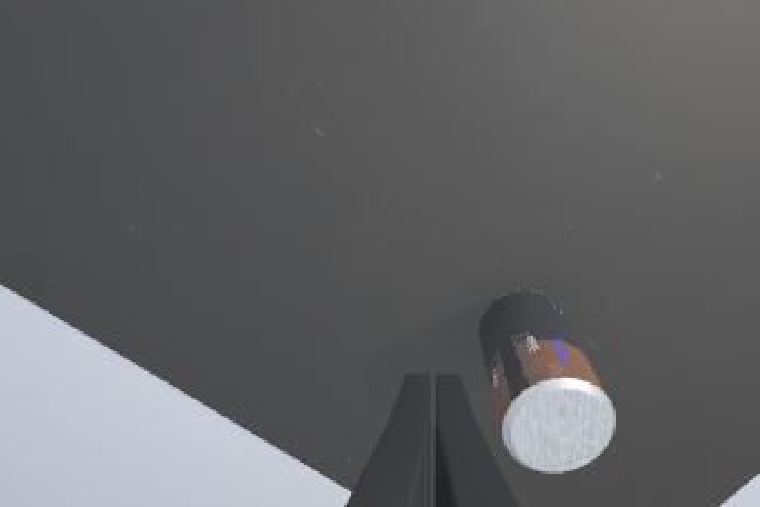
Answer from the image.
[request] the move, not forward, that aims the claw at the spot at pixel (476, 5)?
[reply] right 1 in, up 5 in
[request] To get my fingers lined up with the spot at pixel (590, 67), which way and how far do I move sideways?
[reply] right 4 in
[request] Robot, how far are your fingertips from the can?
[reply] 9 in
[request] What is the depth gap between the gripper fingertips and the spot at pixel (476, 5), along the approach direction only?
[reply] 11 in
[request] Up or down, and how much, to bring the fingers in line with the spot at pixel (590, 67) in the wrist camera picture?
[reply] up 4 in
